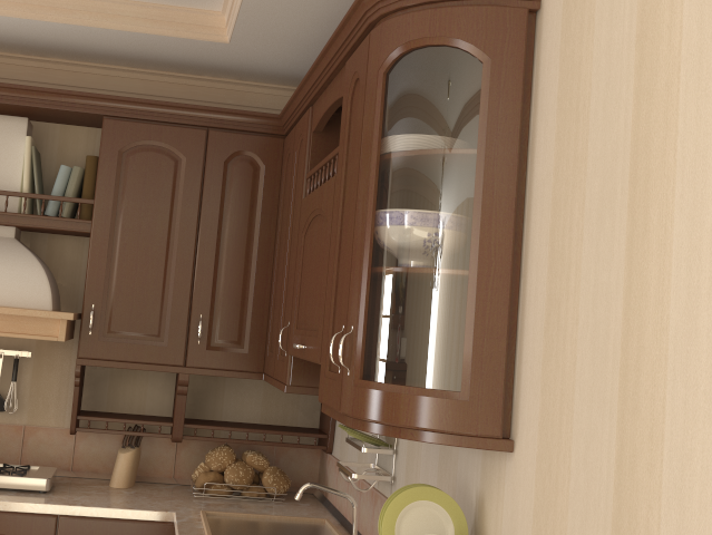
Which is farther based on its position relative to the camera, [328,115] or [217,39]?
[217,39]

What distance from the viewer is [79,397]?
12.3ft

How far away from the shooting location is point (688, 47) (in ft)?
4.99

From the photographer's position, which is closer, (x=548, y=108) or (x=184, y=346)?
(x=548, y=108)

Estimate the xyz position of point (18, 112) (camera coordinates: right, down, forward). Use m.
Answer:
(-1.32, -0.61, 3.76)

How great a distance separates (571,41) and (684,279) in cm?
66

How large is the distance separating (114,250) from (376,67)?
5.73 feet

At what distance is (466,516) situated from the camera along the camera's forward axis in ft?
7.60

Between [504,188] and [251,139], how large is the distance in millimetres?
1881

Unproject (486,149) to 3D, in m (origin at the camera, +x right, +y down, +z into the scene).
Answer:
(0.27, -0.25, 2.10)

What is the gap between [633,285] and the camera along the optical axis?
1629 millimetres

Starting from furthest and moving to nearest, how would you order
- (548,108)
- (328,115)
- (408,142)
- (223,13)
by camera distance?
(223,13) → (328,115) → (408,142) → (548,108)

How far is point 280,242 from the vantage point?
373cm

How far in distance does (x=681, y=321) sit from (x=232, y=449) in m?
2.62

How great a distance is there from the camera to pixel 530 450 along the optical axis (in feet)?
6.51

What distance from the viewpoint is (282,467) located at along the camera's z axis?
406 centimetres

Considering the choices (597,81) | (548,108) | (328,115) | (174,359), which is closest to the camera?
(597,81)

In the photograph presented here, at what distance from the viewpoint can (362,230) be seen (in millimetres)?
2266

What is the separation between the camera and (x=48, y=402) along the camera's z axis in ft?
12.8

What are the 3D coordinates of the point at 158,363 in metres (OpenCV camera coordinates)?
(-0.74, 0.36, 3.70)

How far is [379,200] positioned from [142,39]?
5.58 feet

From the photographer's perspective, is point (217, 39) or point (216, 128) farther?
point (216, 128)

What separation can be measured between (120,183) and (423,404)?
6.60ft
